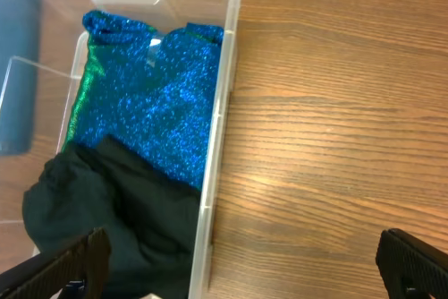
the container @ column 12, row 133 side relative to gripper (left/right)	left
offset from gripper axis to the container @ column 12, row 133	left by 32.1 cm, then down by 9.0 cm
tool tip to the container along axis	28.7 cm
